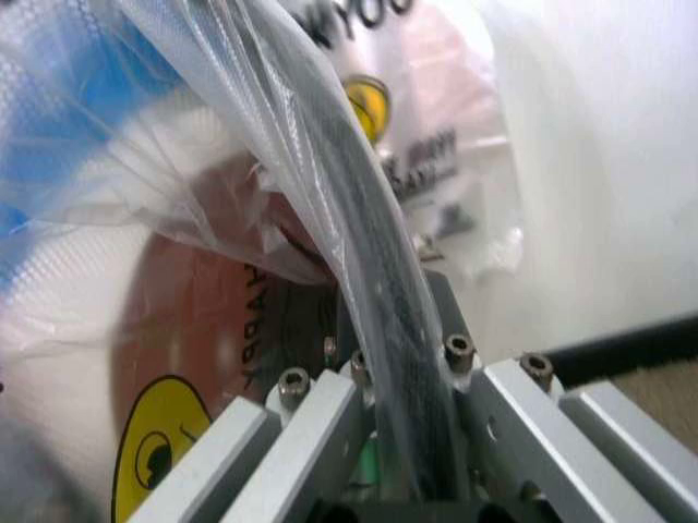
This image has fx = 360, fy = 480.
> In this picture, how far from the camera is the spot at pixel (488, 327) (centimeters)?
47.6 centimeters
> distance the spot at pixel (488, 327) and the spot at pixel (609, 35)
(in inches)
10.9 inches
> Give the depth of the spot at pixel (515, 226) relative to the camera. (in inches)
13.9 inches
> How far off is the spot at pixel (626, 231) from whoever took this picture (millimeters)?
406 millimeters
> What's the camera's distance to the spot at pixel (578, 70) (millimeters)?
362 millimeters
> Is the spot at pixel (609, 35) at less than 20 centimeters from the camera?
no
